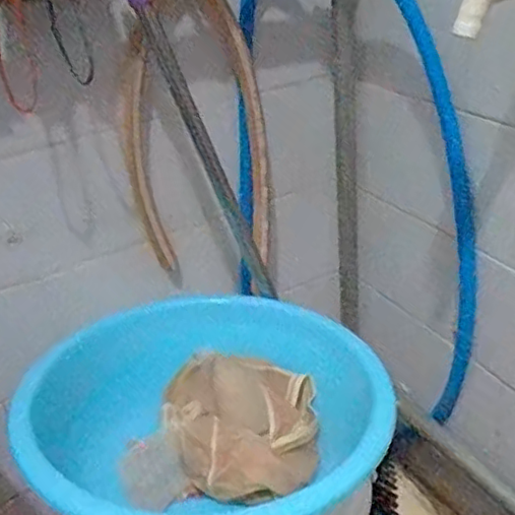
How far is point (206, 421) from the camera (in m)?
0.61
